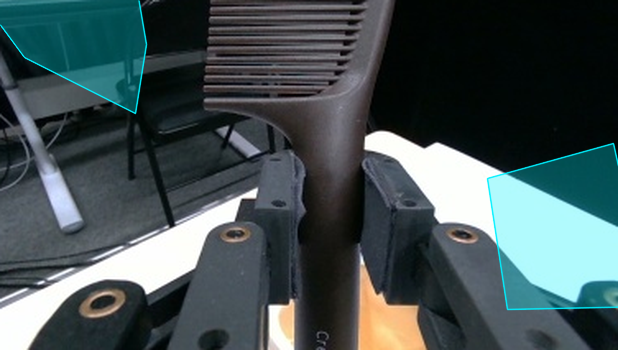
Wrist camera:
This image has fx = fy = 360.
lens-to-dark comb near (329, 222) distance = 10.0 centimetres
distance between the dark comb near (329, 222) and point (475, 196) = 41.3 centimetres
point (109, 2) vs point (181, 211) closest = point (109, 2)
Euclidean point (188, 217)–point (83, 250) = 34.1 centimetres
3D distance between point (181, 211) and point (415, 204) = 130.6 centimetres
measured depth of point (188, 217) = 126.5 centimetres
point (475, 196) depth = 45.7 centimetres
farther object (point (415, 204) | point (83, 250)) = point (83, 250)
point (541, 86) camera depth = 87.9 centimetres
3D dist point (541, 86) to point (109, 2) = 103.2 centimetres
